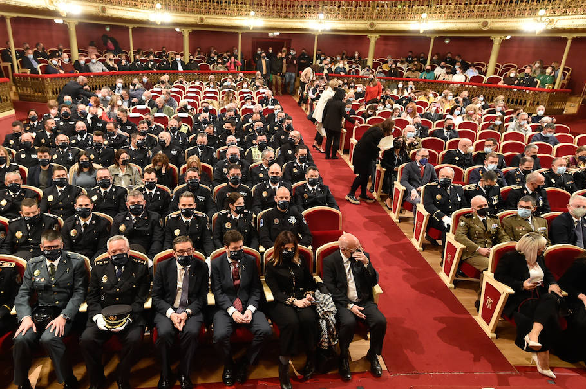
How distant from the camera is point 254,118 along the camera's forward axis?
26.9ft

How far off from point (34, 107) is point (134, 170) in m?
7.01

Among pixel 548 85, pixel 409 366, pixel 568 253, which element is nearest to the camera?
pixel 409 366

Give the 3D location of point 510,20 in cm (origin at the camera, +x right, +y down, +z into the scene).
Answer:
(716, -580, 1450)

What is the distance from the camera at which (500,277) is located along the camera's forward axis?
395 centimetres

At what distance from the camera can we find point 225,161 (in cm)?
630

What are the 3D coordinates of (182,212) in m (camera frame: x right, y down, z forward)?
(-1.18, 0.19, 4.08)

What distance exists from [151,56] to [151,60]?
0.93 m

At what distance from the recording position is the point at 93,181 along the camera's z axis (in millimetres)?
5382

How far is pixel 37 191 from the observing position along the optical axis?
479 cm

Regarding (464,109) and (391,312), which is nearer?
(391,312)

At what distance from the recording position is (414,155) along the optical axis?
23.2 feet

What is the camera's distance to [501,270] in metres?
3.95

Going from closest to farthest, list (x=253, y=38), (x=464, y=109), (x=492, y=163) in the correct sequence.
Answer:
(x=492, y=163)
(x=464, y=109)
(x=253, y=38)

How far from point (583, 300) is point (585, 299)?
11 mm

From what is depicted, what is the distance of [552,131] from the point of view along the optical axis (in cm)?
843

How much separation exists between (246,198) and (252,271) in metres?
1.77

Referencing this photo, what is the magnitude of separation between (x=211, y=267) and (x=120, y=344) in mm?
996

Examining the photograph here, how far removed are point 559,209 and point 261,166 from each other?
4.23 metres

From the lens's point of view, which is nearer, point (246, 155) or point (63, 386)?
point (63, 386)

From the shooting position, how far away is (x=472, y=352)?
12.7 ft

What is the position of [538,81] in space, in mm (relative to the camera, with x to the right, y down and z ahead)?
(7406, -3411, 13255)

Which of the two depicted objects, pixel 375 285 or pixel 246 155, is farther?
pixel 246 155
